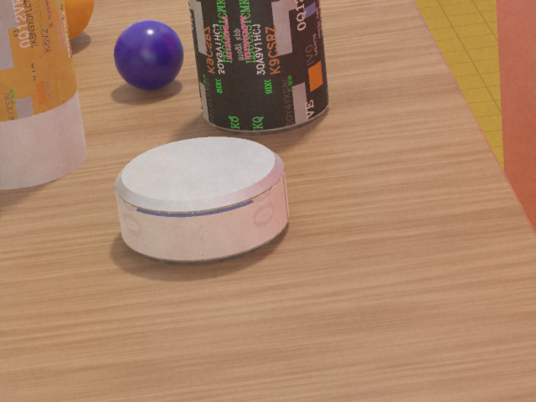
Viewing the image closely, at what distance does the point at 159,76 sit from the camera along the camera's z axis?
3.509 feet

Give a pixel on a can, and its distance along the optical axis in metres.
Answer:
[202, 200], 0.851 metres

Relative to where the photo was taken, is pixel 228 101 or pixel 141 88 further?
pixel 141 88

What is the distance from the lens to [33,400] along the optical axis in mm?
764

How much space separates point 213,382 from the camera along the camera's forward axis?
2.501 ft

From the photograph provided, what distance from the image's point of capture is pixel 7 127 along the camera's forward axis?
3.142 feet

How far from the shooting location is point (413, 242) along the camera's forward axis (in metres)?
0.865

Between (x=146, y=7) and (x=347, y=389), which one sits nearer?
(x=347, y=389)

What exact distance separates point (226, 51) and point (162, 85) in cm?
10.2

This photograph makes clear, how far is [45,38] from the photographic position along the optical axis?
95.1 centimetres

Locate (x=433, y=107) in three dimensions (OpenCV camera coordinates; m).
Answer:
(0.095, -0.053, 1.019)

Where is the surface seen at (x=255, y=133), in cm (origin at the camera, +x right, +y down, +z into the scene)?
(-0.7, -3.8, 100.4)

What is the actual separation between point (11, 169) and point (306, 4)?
186 millimetres

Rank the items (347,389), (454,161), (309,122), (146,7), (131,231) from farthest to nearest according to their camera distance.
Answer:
(146,7) > (309,122) > (454,161) > (131,231) > (347,389)

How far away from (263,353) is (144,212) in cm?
11.5

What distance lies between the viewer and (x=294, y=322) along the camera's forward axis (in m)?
0.803

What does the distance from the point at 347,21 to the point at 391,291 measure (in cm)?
38.2

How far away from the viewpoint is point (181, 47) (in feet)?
3.537
